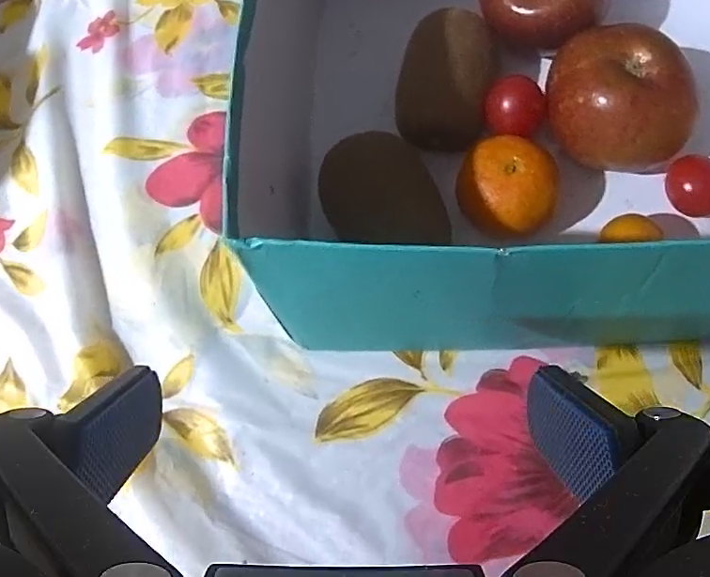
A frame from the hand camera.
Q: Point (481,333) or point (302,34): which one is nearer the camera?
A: point (481,333)
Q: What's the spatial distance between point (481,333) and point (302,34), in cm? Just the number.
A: 16.5
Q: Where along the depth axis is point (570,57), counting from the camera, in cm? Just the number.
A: 27.5
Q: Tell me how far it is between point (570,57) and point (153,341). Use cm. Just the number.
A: 22.0
